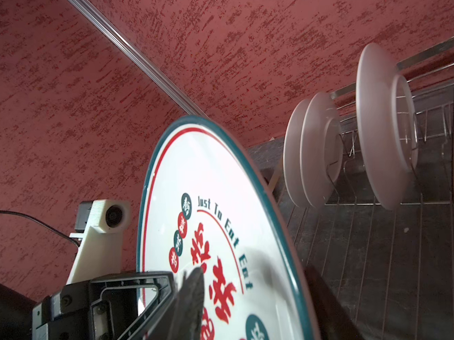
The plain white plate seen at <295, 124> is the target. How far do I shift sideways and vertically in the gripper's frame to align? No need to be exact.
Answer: right by 0.07 m, then down by 0.04 m
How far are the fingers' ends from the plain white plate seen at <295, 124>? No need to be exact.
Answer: 0.28 m
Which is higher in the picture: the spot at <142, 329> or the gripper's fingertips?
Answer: the gripper's fingertips
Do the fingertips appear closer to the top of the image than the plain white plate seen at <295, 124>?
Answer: no
